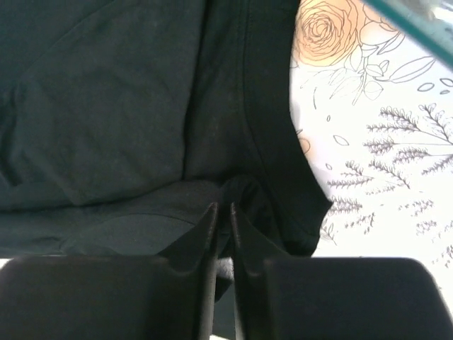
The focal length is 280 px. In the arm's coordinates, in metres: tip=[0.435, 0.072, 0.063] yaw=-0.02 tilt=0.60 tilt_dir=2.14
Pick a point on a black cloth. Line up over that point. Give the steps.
Black cloth: pixel (145, 108)
Spot straight below the gripper: (241, 187)
Gap right in the picture ≈ -0.072 m
Gap up in the picture ≈ 0.045 m
Picture right, in the arm's axes = (cos(yaw), sin(yaw)) = (cos(-0.02), sin(-0.02)) = (1.000, -0.020)
Picture up, in the arm's axes = (-sin(yaw), cos(yaw)) = (0.020, 1.000)
Move = gap right · picture right + gap up · picture up = -0.072 · (1.000, -0.020) + 0.045 · (0.020, 1.000) = (-0.071, 0.046) m
Target = tip + move = (0.435, 0.072) + (-0.071, 0.046) = (0.364, 0.118) m
Distance to move = √((-0.071)² + 0.046²) = 0.085 m
Lined up before moving (within 0.02 m)? 0.085 ≥ 0.02, so no
